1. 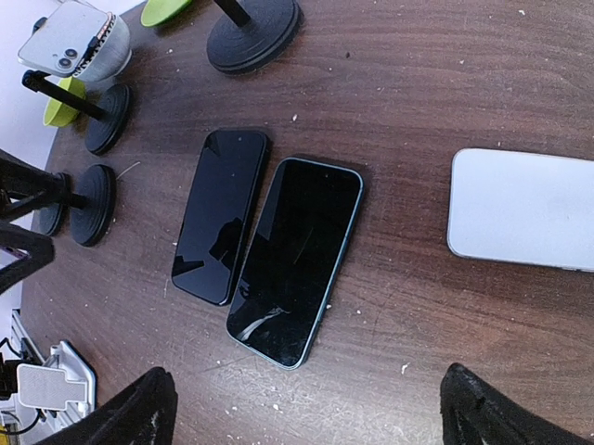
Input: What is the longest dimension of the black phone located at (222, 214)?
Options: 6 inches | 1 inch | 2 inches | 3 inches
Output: 6 inches
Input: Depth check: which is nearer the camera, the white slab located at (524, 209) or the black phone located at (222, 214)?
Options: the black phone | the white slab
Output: the white slab
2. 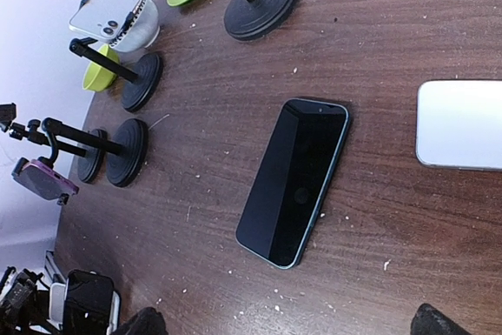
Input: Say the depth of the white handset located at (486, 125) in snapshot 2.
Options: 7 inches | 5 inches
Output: 7 inches
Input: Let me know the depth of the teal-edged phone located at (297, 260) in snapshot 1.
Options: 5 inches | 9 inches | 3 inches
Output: 9 inches
